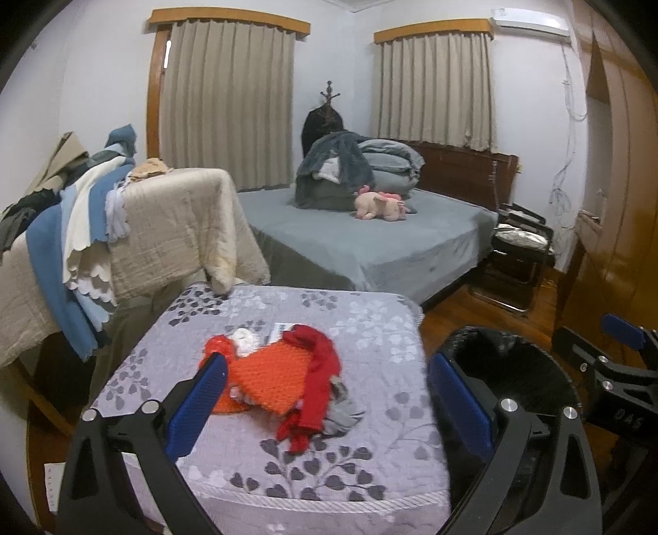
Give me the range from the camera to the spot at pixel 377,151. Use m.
Maybe 1.472 m.
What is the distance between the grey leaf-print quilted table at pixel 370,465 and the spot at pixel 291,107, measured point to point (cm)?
Looks like 308.8 cm.
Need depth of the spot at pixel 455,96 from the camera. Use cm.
Approximately 179.3 cm.
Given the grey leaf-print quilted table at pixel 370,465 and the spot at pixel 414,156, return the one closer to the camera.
The grey leaf-print quilted table at pixel 370,465 is closest.
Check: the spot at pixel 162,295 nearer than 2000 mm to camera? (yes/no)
yes
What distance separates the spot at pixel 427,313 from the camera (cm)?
Depth: 137.5 cm.
